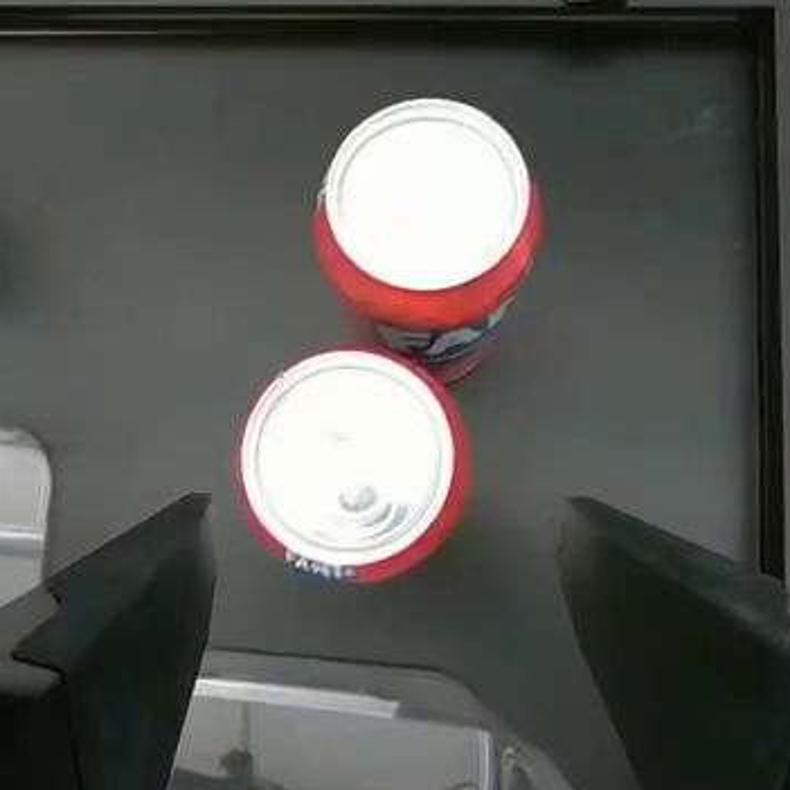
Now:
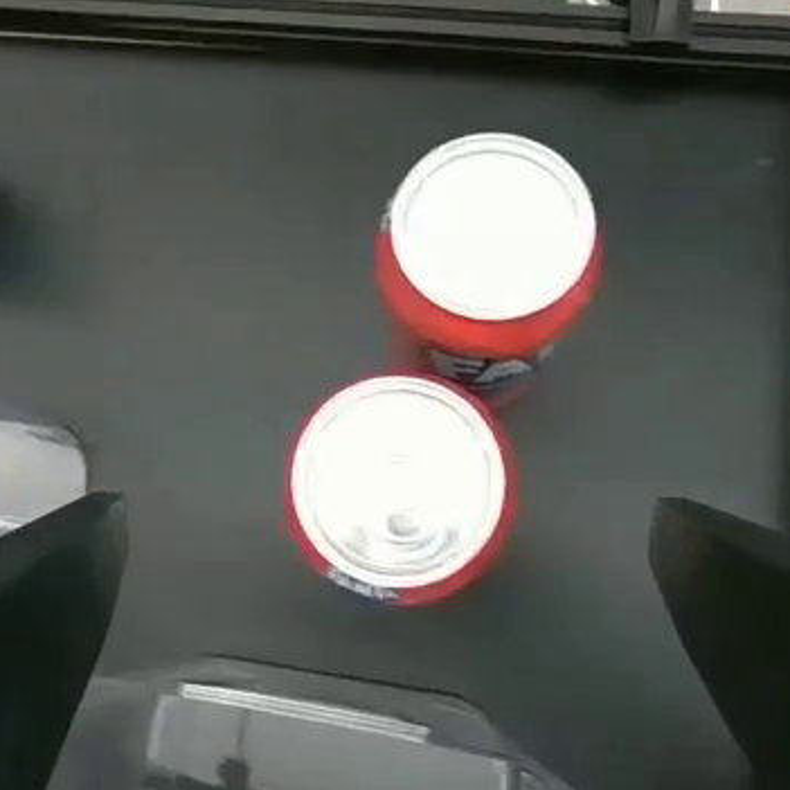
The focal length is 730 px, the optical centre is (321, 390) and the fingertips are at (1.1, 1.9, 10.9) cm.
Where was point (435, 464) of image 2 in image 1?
[384, 439]
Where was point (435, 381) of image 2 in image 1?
[382, 355]
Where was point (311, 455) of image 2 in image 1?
[259, 440]
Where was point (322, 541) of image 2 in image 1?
[277, 525]
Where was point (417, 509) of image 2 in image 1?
[369, 485]
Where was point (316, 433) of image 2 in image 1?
[262, 417]
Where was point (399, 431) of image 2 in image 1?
[346, 408]
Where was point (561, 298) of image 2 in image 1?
[500, 263]
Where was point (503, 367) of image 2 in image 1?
[452, 337]
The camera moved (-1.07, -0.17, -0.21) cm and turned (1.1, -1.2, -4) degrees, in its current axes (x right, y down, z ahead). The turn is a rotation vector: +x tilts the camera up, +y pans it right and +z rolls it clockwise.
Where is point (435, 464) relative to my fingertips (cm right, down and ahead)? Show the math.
Same point in image 1: (384, 439)
Lens distortion: small
With the camera's turn undone = (384, 439) rotated by (-1.1, 1.2, 4) degrees = (395, 458)
Shift in x = 395 − 435 = -40 px
Pixels from centre = 395 − 321 = 74 px
Depth = (focal length × move right − pixels from centre × move ahead) / shift = (730 × (-1.07) − 74 × (-0.21)) / (-40) = (-781.1 − (-15.54)) / (-40) = -765.56 / (-40) = 19.1 cm
Right of the camera = (x − centre x) × depth / focal length = (435 − 321) × 19.1 / 730 = 3.0 cm
Down from the camera = (y − centre y) × depth / focal length = (464 − 390) × 19.1 / 730 = 1.9 cm
Offset = (right, down, depth) − fingertips = (3.0, 1.9, 19.1) − (1.1, 1.9, 10.9) = (1.9, 0.0, 8.2) cm
Would closing now pinch that exact spot? no
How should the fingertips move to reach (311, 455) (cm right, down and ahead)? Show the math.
Same point in image 1: (259, 440)
Lens distortion: small
With the camera's turn undone = (259, 440) rotated by (-1.1, 1.2, 4) degrees = (270, 450)
Shift in x = 270 − 311 = -41 px
Pixels from centre = 270 − 321 = -51 px
Depth = (focal length × move right − pixels from centre × move ahead) / shift = (730 × (-1.07) − (-51) × (-0.21)) / (-41) = (-781.1 − 10.71) / (-41) = -791.81 / (-41) = 19.3 cm
Right of the camera = (x − centre x) × depth / focal length = (311 − 321) × 19.3 / 730 = -0.3 cm
Down from the camera = (y − centre y) × depth / focal length = (455 − 390) × 19.3 / 730 = 1.7 cm
Offset = (right, down, depth) − fingertips = (-0.3, 1.7, 19.3) − (1.1, 1.9, 10.9) = (-1.4, -0.2, 8.4) cm
Would closing now pinch that exact spot? no
